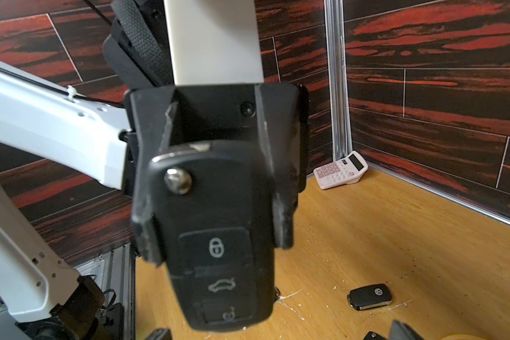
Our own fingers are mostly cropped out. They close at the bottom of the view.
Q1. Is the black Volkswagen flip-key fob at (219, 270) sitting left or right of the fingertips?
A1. left

